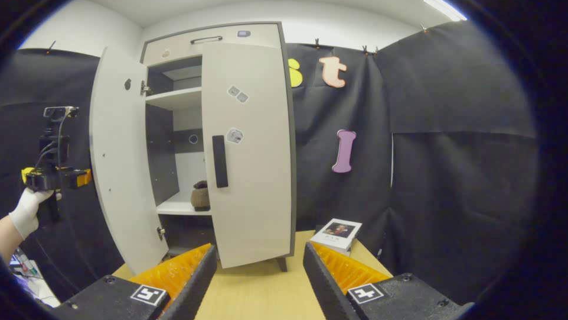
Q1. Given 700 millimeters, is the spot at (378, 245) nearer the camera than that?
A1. no

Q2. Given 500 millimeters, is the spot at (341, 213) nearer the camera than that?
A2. no

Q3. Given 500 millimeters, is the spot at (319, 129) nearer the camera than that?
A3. no

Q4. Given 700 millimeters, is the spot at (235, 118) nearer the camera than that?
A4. yes

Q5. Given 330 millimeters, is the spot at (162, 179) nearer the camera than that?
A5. no

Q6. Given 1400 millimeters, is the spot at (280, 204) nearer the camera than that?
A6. yes

